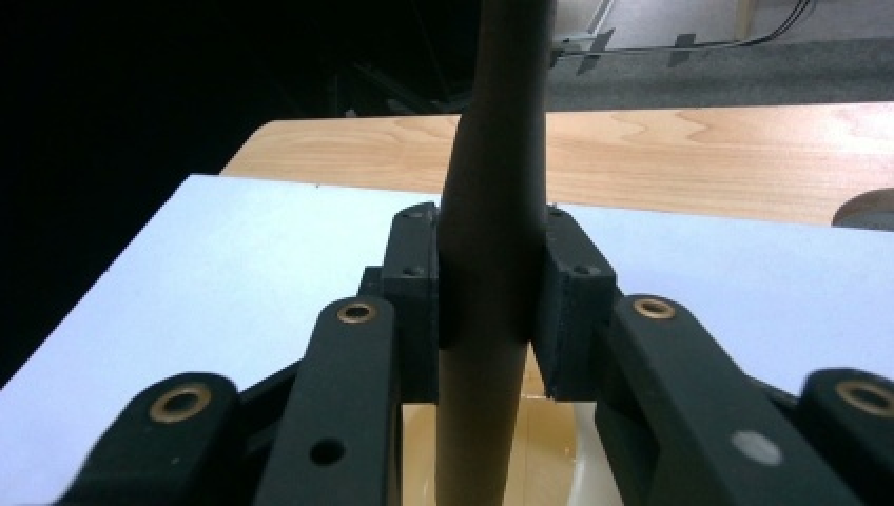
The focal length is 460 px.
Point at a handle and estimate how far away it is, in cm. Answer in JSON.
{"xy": [496, 211], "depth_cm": 8.4}
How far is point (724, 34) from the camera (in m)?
1.282
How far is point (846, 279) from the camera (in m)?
0.180
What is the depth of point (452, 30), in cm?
131.5
